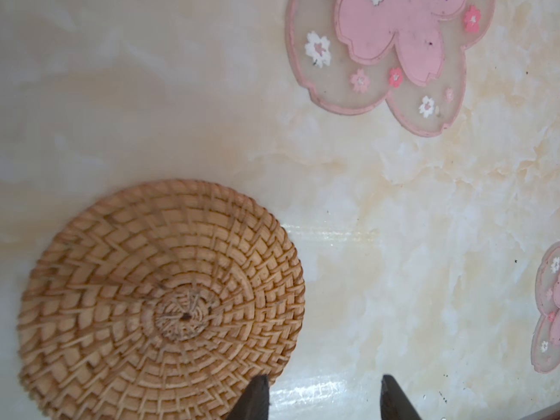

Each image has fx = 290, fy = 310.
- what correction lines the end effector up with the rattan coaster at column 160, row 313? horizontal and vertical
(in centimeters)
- Left 6.5 centimetres, up 0.5 centimetres
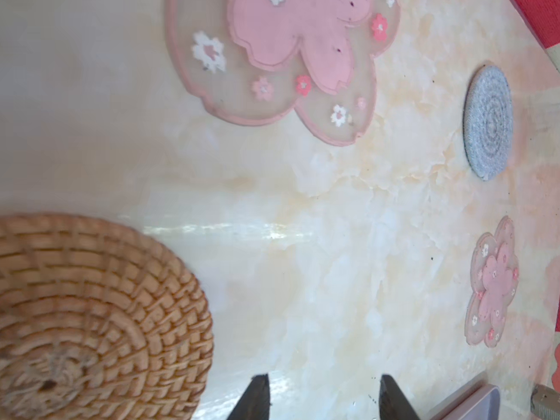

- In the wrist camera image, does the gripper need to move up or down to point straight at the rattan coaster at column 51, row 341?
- Up
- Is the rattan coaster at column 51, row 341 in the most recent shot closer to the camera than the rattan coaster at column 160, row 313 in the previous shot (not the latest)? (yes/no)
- Yes
